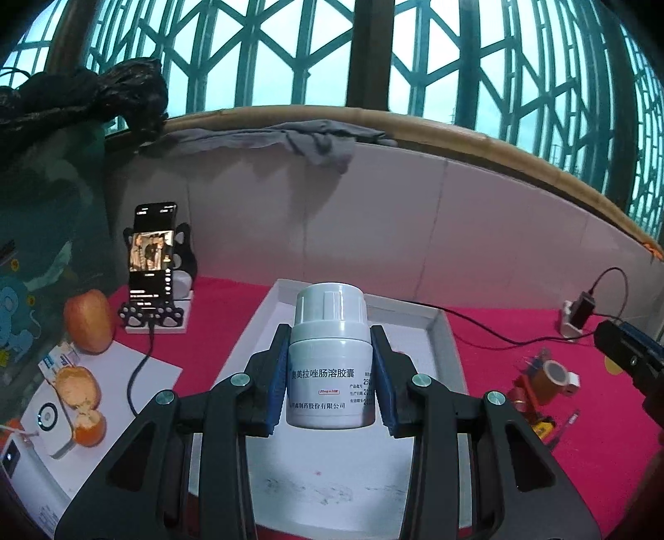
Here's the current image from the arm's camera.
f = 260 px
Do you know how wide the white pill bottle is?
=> ~0.032 meters
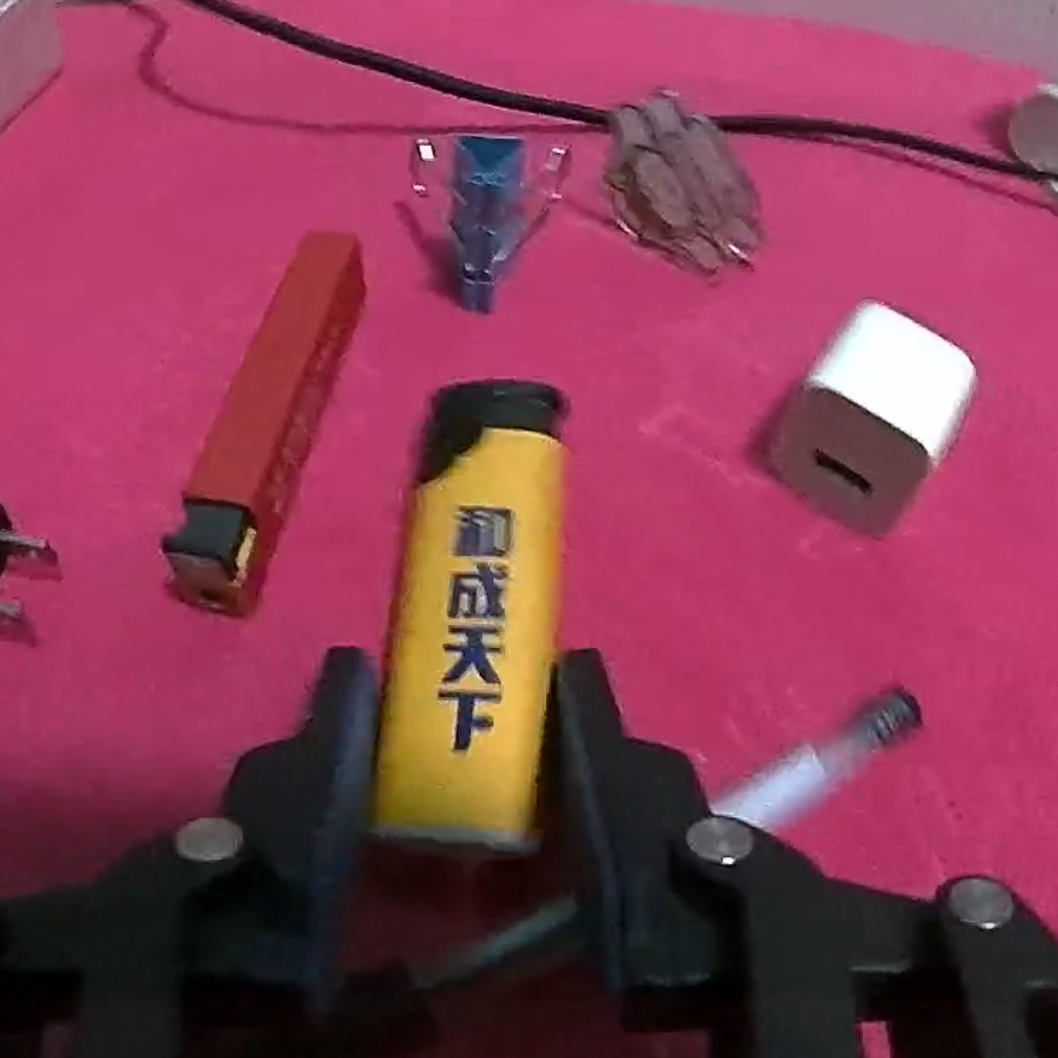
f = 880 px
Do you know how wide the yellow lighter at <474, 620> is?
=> ~0.024 meters
